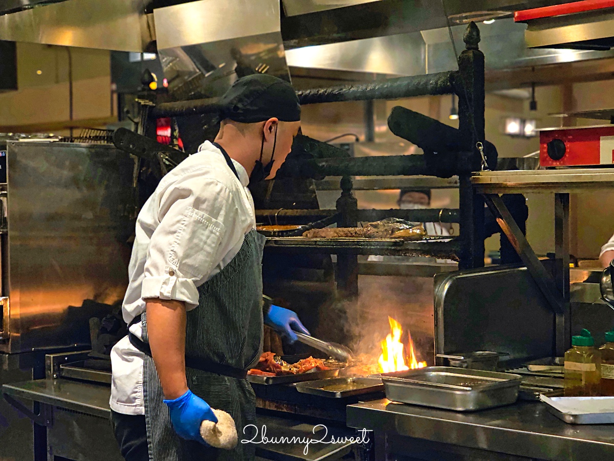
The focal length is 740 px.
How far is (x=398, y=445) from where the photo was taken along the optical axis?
80.6 inches

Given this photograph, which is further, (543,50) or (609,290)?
(543,50)

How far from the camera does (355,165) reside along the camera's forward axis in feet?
9.35

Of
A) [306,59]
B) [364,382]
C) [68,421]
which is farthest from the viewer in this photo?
[306,59]

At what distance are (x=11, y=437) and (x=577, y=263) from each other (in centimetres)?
269

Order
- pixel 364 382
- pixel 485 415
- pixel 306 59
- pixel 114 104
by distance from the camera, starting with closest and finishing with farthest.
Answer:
pixel 485 415 < pixel 364 382 < pixel 306 59 < pixel 114 104

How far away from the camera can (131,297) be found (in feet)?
6.64

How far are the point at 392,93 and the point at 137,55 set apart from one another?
3545 mm

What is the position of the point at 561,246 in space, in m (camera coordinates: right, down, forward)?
(0.90, 0.06, 2.60)

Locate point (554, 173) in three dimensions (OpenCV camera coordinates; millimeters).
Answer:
(749, -172, 2227)

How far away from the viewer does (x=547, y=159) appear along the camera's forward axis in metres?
2.34

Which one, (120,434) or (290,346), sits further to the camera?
(290,346)

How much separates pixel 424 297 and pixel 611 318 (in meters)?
0.88

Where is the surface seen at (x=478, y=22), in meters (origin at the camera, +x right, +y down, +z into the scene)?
(0.77, -0.94, 3.33)

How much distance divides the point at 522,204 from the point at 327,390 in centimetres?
98

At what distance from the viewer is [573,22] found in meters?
2.31

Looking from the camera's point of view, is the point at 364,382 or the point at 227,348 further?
the point at 364,382

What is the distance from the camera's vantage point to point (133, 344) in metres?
2.03

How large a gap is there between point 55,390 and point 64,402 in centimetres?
23

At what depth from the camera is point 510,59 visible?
359cm

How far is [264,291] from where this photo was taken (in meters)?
3.30

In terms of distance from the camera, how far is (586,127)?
2236 mm

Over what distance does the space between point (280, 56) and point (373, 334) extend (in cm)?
129
